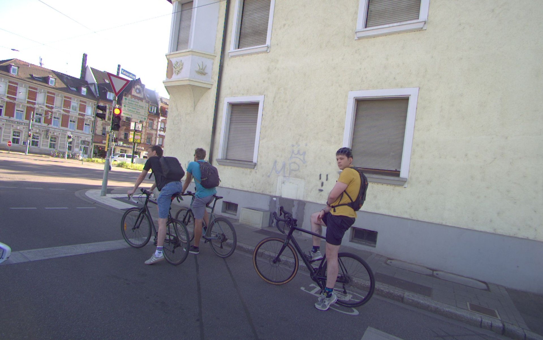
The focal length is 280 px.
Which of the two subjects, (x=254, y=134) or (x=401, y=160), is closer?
(x=401, y=160)

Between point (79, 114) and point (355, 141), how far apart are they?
197 feet

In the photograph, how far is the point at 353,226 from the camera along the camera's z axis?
3.54 metres

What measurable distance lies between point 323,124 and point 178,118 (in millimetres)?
5584

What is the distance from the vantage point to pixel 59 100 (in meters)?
49.4

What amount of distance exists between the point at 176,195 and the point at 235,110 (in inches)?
199

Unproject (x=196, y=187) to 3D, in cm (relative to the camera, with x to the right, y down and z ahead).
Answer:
(-138, 17, 510)

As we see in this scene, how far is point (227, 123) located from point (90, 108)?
57559mm

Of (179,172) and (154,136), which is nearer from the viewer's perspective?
(179,172)

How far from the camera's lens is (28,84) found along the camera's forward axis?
4525 centimetres

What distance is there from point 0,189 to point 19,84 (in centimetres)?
5000

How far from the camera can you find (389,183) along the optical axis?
6.18m

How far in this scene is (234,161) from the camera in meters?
8.40

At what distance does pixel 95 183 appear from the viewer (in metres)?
14.2

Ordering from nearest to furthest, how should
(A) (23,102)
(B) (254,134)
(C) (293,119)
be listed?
(C) (293,119), (B) (254,134), (A) (23,102)

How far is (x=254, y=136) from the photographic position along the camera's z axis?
8.45 metres

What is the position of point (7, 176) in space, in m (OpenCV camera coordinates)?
(-11.50, -0.06, 12.09)

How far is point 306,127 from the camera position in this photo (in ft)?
24.2

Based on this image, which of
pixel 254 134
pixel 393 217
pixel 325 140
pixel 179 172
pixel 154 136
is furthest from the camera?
pixel 154 136

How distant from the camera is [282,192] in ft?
25.1

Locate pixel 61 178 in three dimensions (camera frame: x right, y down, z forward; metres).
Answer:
(-10.64, 0.07, 14.03)

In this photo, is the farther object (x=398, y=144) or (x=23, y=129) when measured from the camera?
(x=23, y=129)

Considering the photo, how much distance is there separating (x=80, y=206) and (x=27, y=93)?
173ft
